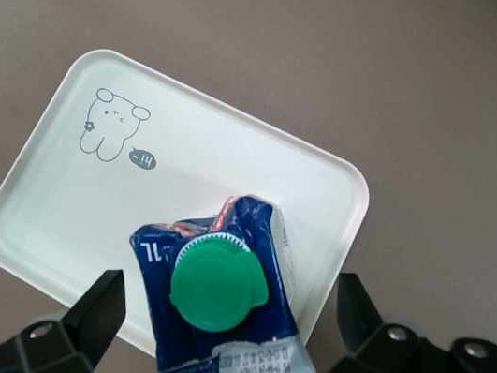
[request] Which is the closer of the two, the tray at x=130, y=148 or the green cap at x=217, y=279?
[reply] The nearer one is the green cap.
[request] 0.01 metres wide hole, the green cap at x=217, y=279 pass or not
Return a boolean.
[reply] False
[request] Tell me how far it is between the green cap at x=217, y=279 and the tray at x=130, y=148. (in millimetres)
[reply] About 247 millimetres, straight-line.
